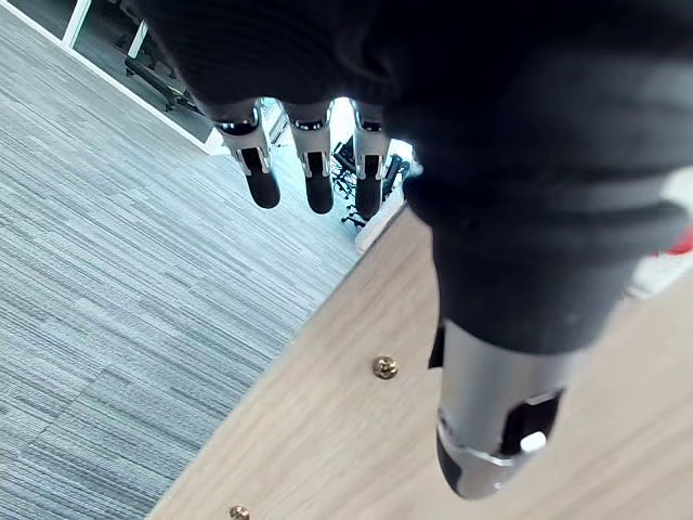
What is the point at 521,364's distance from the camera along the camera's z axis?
5.5 cm

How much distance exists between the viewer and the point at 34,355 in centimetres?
69.4

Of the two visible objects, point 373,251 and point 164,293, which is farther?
point 164,293

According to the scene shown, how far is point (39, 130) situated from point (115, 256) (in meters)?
0.765

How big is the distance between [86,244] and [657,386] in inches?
52.01

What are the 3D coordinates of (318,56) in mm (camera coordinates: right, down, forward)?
(-7, -38, 59)

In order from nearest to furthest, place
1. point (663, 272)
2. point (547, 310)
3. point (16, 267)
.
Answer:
1. point (547, 310)
2. point (663, 272)
3. point (16, 267)

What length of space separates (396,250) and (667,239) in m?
0.077

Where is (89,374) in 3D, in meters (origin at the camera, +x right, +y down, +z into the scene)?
(-0.609, 0.241, 0.742)

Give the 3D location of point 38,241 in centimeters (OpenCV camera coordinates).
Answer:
(-90.1, -7.7, 91.8)

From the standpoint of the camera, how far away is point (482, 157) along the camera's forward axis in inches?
1.78

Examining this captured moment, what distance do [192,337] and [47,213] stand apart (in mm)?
594

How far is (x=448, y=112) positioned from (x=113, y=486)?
86.0cm

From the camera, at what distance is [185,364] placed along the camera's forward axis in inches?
36.33

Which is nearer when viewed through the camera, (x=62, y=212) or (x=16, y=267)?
(x=16, y=267)

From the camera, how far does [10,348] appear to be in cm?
67.5

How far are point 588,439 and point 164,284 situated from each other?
4.047 ft

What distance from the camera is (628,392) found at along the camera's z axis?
11.0 cm

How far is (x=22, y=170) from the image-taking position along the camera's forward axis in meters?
1.081

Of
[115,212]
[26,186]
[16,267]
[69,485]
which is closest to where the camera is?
[69,485]

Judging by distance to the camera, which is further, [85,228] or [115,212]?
[115,212]

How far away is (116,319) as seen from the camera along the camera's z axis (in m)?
0.891

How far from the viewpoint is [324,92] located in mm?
69
